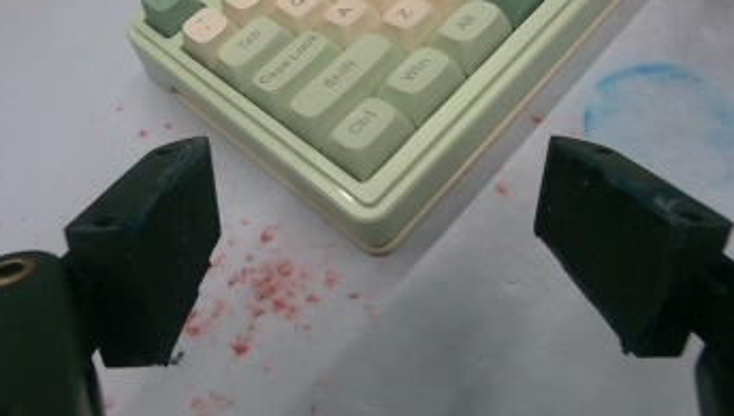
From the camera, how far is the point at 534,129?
150 millimetres

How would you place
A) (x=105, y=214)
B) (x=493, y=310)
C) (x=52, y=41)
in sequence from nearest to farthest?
(x=105, y=214) → (x=493, y=310) → (x=52, y=41)

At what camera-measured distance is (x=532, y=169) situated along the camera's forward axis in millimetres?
144

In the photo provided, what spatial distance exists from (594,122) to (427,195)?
0.06 m

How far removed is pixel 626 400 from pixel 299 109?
11.3 centimetres

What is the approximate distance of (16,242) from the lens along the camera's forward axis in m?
0.18

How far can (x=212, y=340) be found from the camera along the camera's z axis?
0.14 metres

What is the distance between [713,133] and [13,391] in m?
0.17

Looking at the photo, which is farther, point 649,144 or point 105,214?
point 649,144

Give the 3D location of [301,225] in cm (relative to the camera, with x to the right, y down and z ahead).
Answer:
(-2.2, 0.6, 15.2)

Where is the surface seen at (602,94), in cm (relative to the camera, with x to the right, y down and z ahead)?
(7.7, -3.7, 15.1)

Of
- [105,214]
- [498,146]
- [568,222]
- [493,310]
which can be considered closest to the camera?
[105,214]

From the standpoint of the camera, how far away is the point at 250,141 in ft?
0.50

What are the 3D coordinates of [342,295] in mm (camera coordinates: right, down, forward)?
(-7, 26, 137)

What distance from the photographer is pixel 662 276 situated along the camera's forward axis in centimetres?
7.5

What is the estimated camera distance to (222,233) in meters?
0.16

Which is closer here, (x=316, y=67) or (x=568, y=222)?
(x=568, y=222)

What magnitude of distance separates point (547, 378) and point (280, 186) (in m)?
0.10

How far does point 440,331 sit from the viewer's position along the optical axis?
0.415ft

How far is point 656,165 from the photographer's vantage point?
0.445 ft

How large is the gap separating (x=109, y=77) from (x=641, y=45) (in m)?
0.22

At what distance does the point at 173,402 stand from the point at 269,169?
7.7cm
